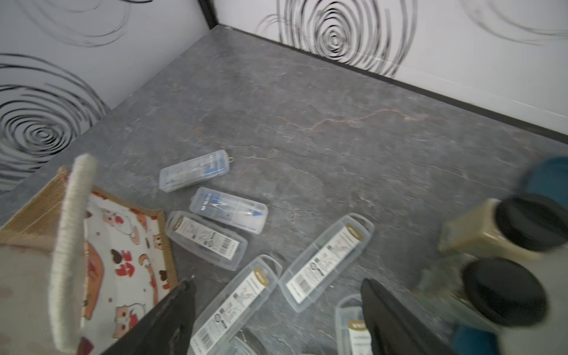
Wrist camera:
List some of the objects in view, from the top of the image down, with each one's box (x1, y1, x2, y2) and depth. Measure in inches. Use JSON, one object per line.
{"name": "clear plastic case", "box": [159, 150, 232, 192], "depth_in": 13.8}
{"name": "patterned fabric basket", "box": [0, 156, 178, 355], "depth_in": 7.7}
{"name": "clear plastic case", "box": [189, 187, 268, 234], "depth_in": 11.7}
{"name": "clear plastic case", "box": [166, 211, 248, 271], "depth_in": 11.0}
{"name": "clear plastic case", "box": [279, 213, 374, 313], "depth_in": 9.6}
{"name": "clear plastic case", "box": [188, 255, 282, 355], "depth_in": 9.3}
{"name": "clear plastic case", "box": [335, 293, 372, 355], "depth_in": 8.2}

